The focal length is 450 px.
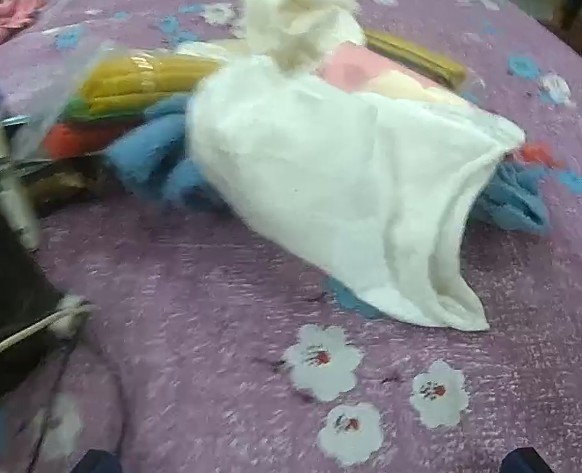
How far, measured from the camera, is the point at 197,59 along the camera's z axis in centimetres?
16.9

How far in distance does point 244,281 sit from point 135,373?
47 millimetres

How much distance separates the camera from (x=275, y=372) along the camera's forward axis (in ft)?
0.410

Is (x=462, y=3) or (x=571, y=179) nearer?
(x=571, y=179)

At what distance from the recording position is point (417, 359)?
0.414ft

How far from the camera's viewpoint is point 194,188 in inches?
5.60

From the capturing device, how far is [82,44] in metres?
0.336

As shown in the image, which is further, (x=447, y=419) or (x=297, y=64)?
(x=297, y=64)

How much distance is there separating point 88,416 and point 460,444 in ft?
0.357

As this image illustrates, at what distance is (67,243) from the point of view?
0.542 feet

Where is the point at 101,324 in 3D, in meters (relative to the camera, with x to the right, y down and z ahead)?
(-0.063, 0.027, 0.138)

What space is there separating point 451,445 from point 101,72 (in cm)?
16.0

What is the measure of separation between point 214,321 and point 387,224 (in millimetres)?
61

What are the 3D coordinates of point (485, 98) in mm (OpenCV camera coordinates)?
(111, -86, 238)

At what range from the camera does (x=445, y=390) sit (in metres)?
0.119

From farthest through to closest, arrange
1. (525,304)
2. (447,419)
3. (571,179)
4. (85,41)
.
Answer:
(85,41), (571,179), (525,304), (447,419)

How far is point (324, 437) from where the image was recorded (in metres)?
0.111

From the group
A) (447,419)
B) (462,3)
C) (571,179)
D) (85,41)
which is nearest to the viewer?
(447,419)

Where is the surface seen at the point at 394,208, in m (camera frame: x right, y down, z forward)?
(0.028, -0.008, 0.121)

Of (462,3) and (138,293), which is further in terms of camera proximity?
(462,3)

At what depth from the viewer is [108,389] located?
0.122m

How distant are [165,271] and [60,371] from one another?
0.164 feet

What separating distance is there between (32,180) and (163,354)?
95 millimetres
